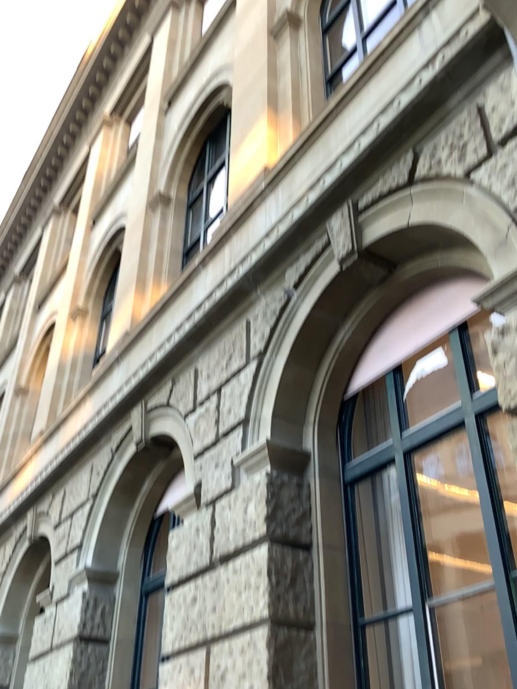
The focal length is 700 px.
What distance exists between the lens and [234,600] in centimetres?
466

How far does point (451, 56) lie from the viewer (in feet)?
13.9

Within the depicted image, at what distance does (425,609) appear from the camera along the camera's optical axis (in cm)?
406

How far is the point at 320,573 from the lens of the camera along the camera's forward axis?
180 inches

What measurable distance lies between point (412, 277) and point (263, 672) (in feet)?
8.87

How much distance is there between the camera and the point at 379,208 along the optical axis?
187 inches

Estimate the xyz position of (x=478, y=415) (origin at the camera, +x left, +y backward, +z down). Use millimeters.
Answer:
(-1258, -3995, 407)

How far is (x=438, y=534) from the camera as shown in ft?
13.8

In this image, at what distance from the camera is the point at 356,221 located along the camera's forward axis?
16.3ft

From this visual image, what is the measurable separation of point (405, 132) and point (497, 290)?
5.44ft

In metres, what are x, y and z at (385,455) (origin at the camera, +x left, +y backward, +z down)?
(-0.87, -4.76, 0.75)

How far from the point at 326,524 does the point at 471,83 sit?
2.96 meters

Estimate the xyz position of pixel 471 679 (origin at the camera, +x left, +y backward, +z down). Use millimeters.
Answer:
(-1127, -3678, 1770)

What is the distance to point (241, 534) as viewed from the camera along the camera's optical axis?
4923 millimetres

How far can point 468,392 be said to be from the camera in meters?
4.22
